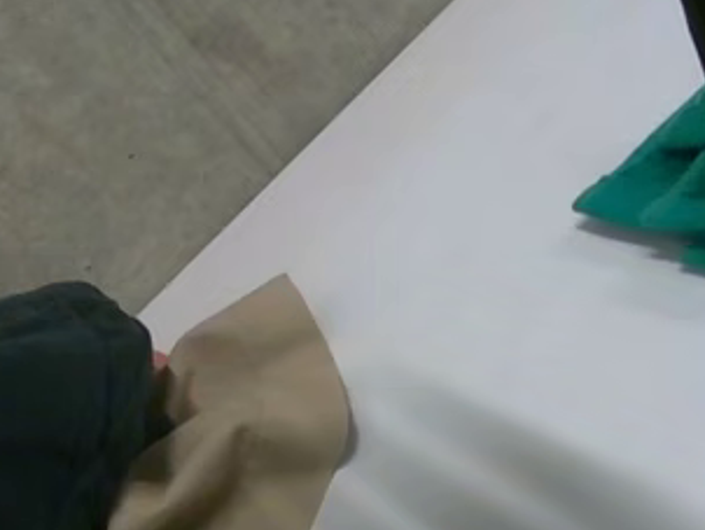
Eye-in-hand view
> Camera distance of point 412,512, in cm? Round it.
approx. 30 cm
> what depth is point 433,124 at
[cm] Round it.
approx. 55 cm
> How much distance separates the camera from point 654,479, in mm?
approx. 249 mm
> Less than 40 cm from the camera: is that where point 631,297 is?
yep
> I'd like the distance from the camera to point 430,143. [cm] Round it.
approx. 53 cm
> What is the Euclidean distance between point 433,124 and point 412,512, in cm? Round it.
approx. 30 cm
